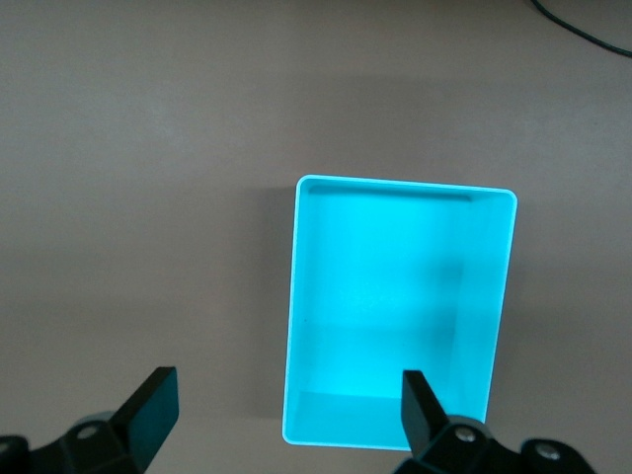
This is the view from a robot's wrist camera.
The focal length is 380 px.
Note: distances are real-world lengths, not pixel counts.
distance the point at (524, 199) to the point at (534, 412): 31 cm
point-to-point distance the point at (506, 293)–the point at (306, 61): 41 cm
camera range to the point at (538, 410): 55 cm
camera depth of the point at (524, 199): 51 cm
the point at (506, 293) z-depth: 53 cm
